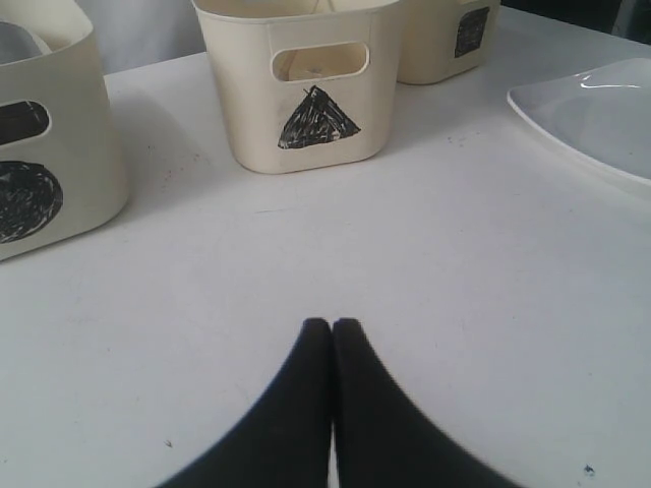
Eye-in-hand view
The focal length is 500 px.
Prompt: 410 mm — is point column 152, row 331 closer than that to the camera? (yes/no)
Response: yes

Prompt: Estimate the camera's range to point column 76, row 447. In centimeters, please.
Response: 26 cm from the camera.

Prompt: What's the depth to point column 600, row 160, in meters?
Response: Depth: 0.47 m.

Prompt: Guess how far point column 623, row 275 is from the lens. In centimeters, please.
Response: Close to 35 cm.

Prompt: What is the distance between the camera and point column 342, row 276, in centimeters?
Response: Roughly 36 cm.

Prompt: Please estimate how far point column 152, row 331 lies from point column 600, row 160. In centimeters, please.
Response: The distance is about 42 cm.

